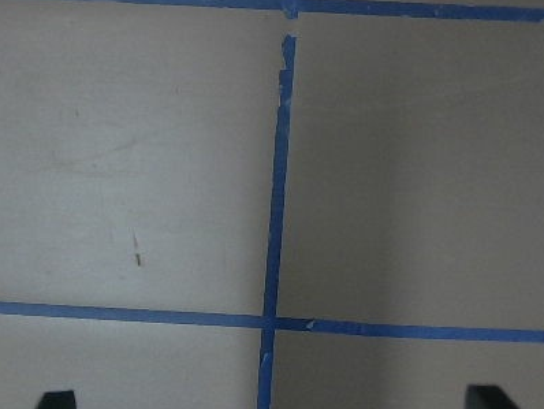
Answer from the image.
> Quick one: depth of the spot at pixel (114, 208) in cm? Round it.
around 47 cm
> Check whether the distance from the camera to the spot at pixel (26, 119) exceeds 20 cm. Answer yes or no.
yes
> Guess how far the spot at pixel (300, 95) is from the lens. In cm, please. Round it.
around 46 cm
